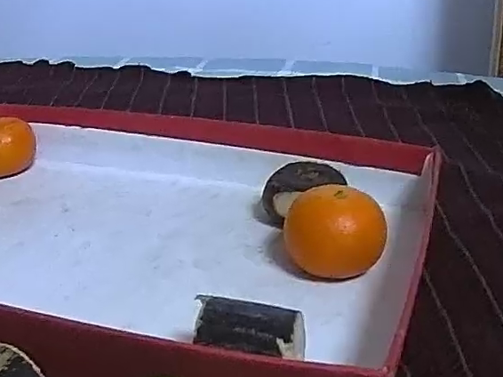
| the orange fruit at (334, 230) distance from the shallow red-rimmed white tray at (131, 214) | 11.8 cm |
| the orange fruit at (334, 230) width | 4.2 cm |
| farther from viewpoint the shallow red-rimmed white tray at (131, 214) vs the orange fruit at (334, 230) | the shallow red-rimmed white tray |
